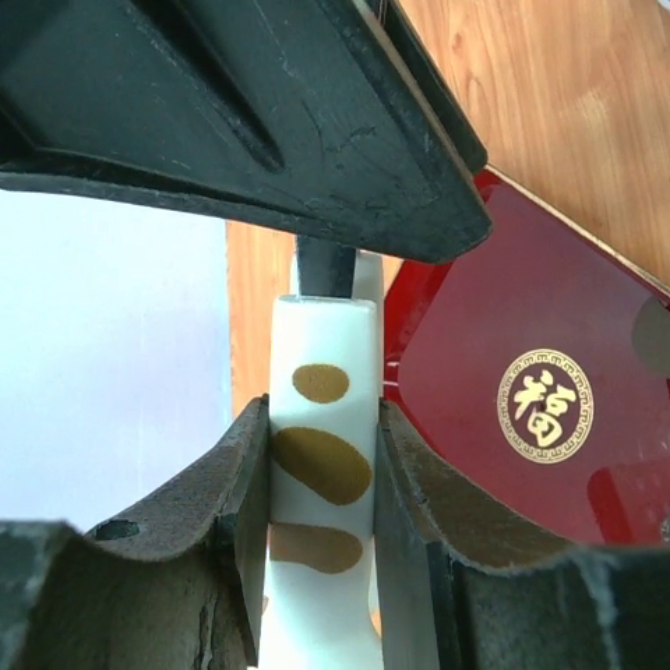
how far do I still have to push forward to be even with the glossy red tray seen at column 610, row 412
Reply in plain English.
6.3cm along the approach axis.
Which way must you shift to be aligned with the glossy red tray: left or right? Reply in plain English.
Right, I think.
